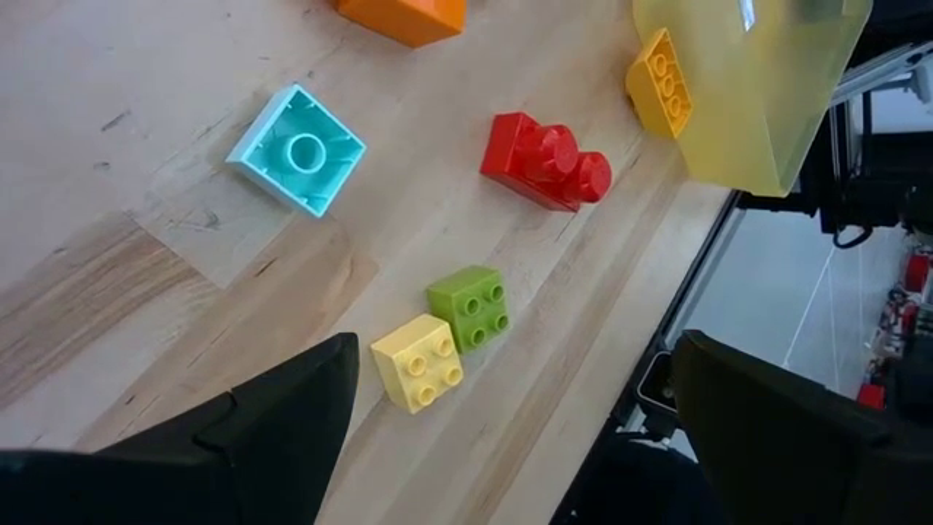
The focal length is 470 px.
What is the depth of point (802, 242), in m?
3.37
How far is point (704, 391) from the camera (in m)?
0.09
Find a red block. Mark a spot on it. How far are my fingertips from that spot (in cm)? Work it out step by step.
Where the fingertips would meet: at (514, 349), depth: about 11.0 cm
Red block: at (544, 161), depth: about 21.9 cm
Forward = object depth - fingertip depth = 21.9 - 11.0 = 10.9 cm
Right of the fingertips: about 2.4 cm
Down from the fingertips: about -6.8 cm
Total distance = sqrt(forward^2 + right^2 + down^2) = sqrt(10.9^2 + 2.4^2 + (-6.8)^2) = 13.1 cm
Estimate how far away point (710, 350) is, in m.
0.09
